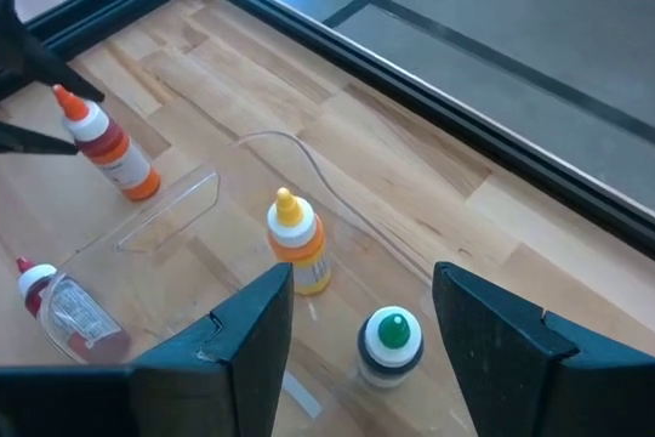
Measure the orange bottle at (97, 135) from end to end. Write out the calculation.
Real span ≈ 11.1 cm
Endpoints: (53, 91), (154, 193)
Span in the image = √((154 - 53)² + (193 - 91)²) = 144 px
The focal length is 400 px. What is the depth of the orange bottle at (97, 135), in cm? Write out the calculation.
Depth = focal length × real span / span in the image = 400 × 11.1 / 144 = 30.8 cm
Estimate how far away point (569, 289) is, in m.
0.30
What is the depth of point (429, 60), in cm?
165.0
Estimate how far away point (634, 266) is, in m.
0.30
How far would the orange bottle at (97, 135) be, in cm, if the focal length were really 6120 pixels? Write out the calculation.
Depth = focal length × real span / span in the image = 6120 × 11.1 / 144 = 471.8 cm
